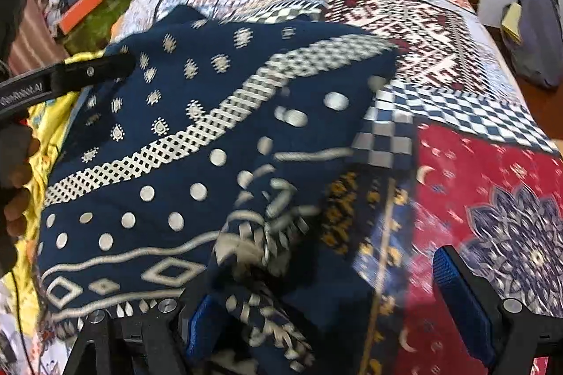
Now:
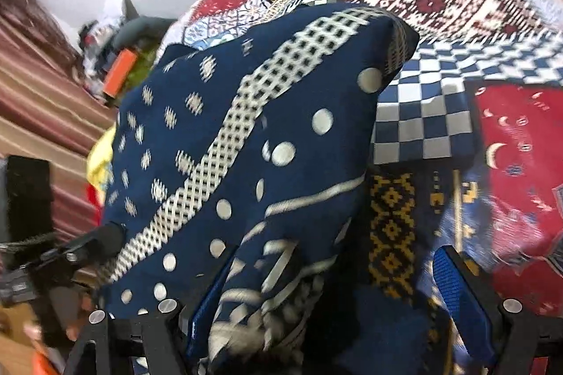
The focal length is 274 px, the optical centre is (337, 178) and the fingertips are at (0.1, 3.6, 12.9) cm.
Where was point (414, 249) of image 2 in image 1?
[349, 232]
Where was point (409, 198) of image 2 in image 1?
[352, 192]
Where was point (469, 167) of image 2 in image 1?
[403, 179]
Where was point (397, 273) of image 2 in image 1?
[334, 249]
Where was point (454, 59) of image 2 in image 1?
[406, 97]
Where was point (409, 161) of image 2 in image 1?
[356, 164]
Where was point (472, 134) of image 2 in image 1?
[411, 156]
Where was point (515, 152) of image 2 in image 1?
[441, 177]
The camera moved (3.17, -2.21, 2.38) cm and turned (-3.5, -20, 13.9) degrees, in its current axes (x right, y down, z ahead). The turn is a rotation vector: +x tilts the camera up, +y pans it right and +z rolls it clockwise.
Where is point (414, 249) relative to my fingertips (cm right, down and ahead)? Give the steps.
In image 1: (349, 232)
Lens distortion: too large to triangulate
Depth ~ 12.8 cm
Right of the camera ~ 3.8 cm
Down from the camera ~ 3.5 cm
Offset = (right, down, depth) - fingertips = (3.8, 3.5, 12.8) - (0.1, 3.6, 12.9) = (3.7, -0.1, -0.1) cm
Between the fingers? maybe
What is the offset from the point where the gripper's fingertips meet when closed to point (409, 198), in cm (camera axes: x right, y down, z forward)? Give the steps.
In image 1: (352, 192)
Lens distortion: small
Corrected for the turn = (352, 192) rotated by (3.5, 20, -13.9) degrees = (454, 159)
Parallax in x = 454 - 409 = 45 px
Pixels from centre = 454 - 337 = 117 px
Depth = (focal length * move right - pixels from centre * move ahead) / parallax = (274 * 3.17 - 117 * 2.38) / 45 = (868.58 - 278.46) / 45 = 590.12 / 45 = 13.1 cm
Right of the camera = (x - centre x) * depth / focal length = (409 - 337) * 13.1 / 274 = 3.4 cm
Down from the camera = (y - centre y) * depth / focal length = (198 - 178) * 13.1 / 274 = 1.0 cm
Offset = (right, down, depth) - fingertips = (3.4, 1.0, 13.1) - (0.1, 3.6, 12.9) = (3.3, -2.6, 0.2) cm
Between the fingers? no
